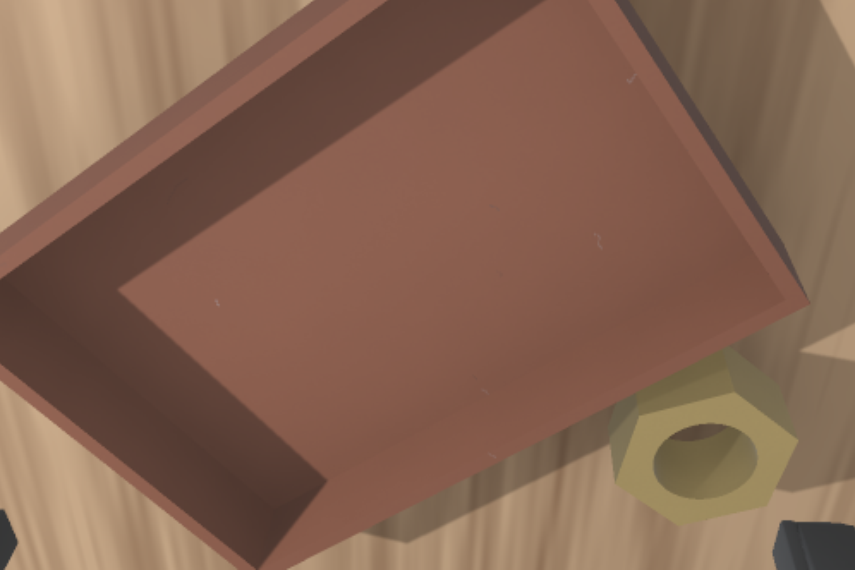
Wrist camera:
### Are the gripper fingertips closer than 0.064 m to the nut seen at column 711, row 460?
a. No b. Yes
a

### Are the gripper fingertips closer than 0.07 m to the tray seen at column 380, row 253?
a. Yes b. No
b

### Are the gripper fingertips closer than 0.2 m to the spot at pixel column 570, row 229?
a. Yes b. No
a

### Are the gripper fingertips closer than 0.1 m to the spot at pixel column 35, row 543?
a. Yes b. No
b

